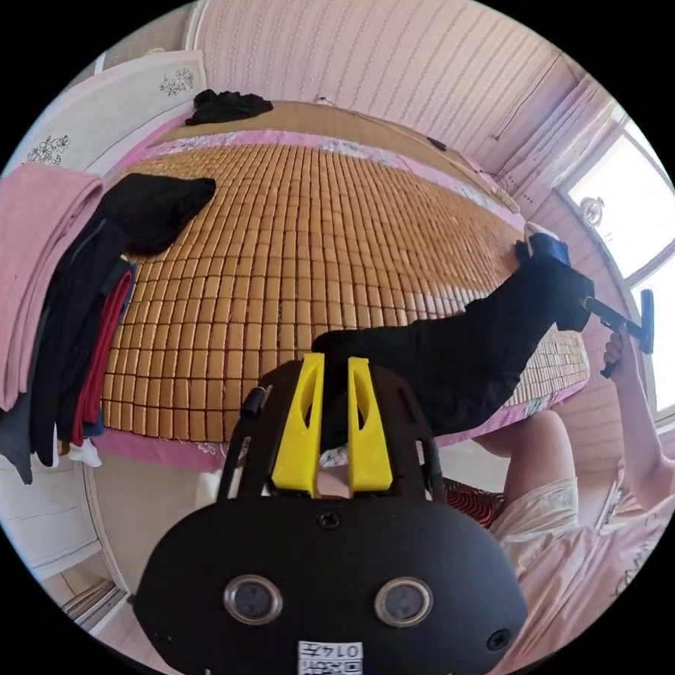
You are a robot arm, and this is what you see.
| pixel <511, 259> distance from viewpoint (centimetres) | 73.7 |
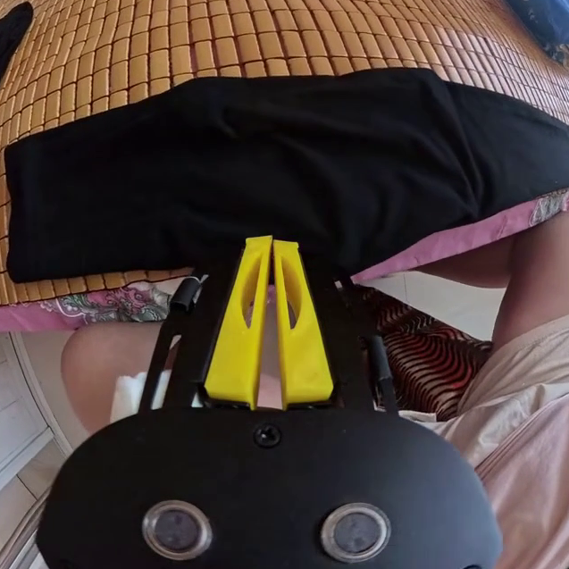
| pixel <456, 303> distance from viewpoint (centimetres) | 108.7 |
